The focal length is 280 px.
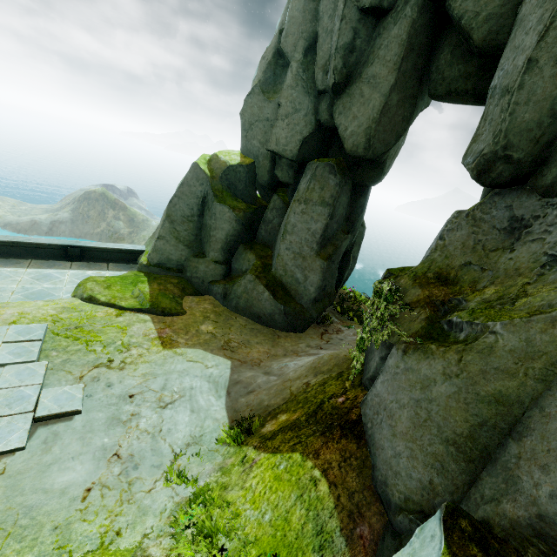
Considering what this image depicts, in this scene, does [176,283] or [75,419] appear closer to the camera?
[75,419]

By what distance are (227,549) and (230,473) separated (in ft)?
4.61

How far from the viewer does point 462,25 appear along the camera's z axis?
6742 mm

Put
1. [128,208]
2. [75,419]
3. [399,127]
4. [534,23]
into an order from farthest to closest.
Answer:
[128,208] > [399,127] > [75,419] > [534,23]

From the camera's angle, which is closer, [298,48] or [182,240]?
[298,48]

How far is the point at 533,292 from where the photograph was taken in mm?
4008

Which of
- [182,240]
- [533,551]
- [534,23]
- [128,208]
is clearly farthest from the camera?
[128,208]

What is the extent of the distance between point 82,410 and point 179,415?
2.11 metres

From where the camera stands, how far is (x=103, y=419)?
6.20 meters

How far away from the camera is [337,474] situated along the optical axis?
13.9ft

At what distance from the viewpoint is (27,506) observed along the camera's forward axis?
4516mm

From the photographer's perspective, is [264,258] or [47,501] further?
[264,258]

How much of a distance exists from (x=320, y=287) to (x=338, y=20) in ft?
28.8

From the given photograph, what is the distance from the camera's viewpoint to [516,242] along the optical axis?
5004 millimetres

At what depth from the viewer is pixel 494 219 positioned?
17.8ft

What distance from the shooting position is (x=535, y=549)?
232 centimetres

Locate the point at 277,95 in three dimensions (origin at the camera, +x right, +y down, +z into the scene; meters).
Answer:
(-0.05, -7.58, 11.52)

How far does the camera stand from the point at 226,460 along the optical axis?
568 centimetres

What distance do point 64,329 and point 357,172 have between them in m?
11.4

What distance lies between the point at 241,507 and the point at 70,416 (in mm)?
4296

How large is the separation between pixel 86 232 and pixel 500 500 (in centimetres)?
5234

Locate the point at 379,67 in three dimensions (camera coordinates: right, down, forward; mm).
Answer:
(3107, -6524, 8609)

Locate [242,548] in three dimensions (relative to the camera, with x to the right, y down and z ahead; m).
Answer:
(-0.50, 3.71, 3.82)
